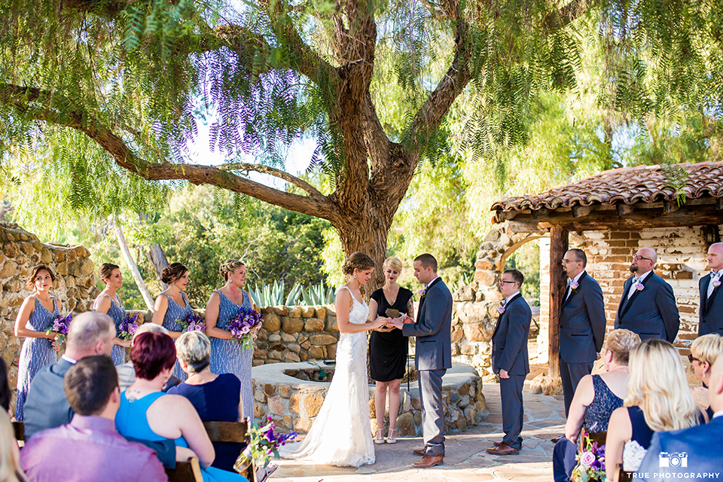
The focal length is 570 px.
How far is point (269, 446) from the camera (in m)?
2.953
